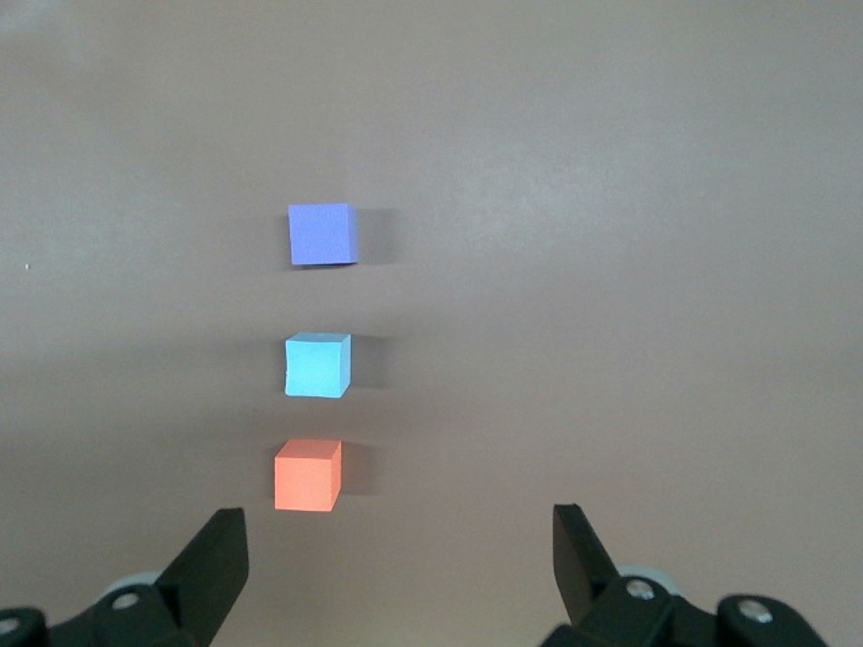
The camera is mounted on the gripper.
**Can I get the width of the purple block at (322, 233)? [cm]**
About 6.6 cm

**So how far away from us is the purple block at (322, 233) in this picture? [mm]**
About 524 mm

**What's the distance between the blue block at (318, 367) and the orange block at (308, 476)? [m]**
About 0.124 m

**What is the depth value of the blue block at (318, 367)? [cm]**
About 53.4 cm

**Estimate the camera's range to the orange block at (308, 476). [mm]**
About 559 mm

